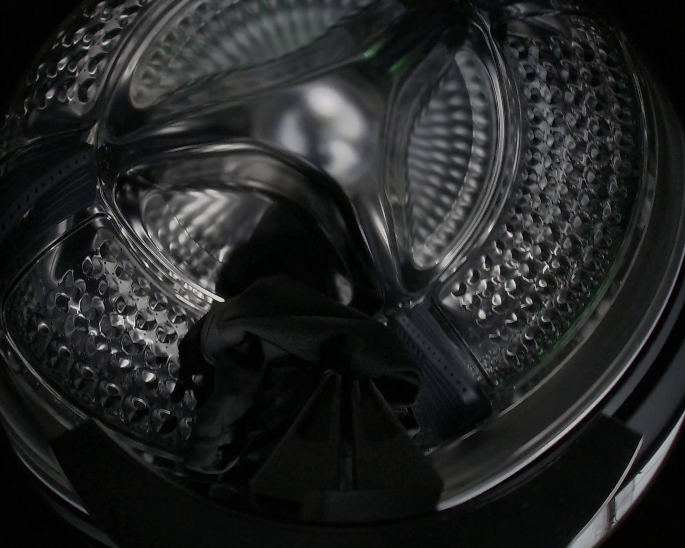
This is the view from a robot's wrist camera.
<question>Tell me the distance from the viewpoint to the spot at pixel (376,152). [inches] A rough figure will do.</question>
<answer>6 inches</answer>
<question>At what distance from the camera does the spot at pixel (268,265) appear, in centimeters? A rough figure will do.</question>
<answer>20 centimeters</answer>
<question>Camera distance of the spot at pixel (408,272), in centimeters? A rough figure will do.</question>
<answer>25 centimeters</answer>
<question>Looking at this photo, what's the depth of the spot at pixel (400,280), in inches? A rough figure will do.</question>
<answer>10 inches</answer>
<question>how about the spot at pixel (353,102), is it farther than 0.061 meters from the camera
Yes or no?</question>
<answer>Yes</answer>
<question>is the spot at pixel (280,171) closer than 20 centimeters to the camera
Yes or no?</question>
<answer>Yes</answer>
